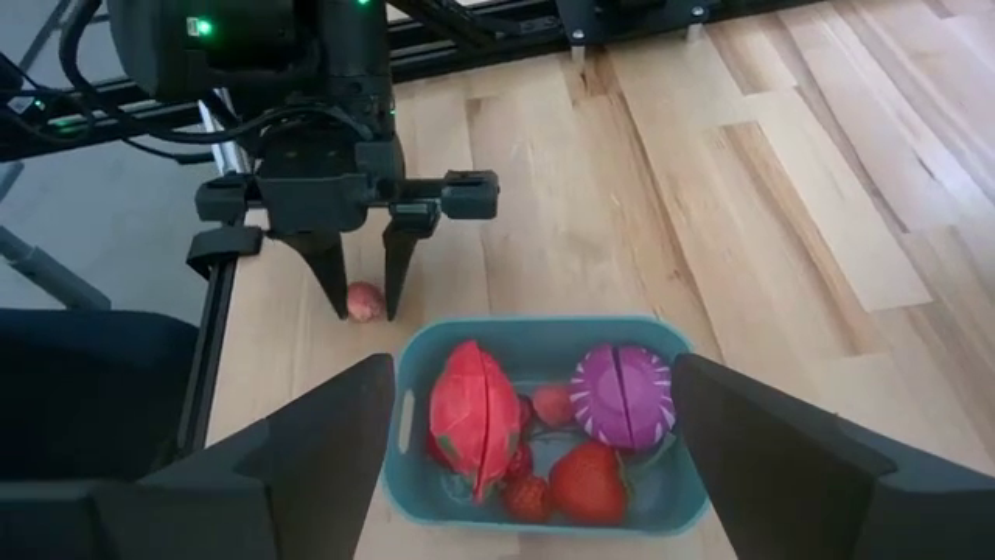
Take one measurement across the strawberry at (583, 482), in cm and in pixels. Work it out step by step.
True span ≈ 3.7 cm
Edge pixels: (549, 482), (624, 482)
Apparent span = 624 - 549 = 75 px
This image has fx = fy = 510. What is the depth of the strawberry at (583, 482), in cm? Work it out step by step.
Distance from the camera = focal length × true span / apparent span = 510 × 3.7 / 75 = 25.2 cm
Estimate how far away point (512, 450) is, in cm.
25.4
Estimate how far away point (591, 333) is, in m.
0.272
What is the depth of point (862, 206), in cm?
34.9
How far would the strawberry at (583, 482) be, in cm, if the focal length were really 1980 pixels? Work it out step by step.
Distance from the camera = focal length × true span / apparent span = 1980 × 3.7 / 75 = 97.7 cm
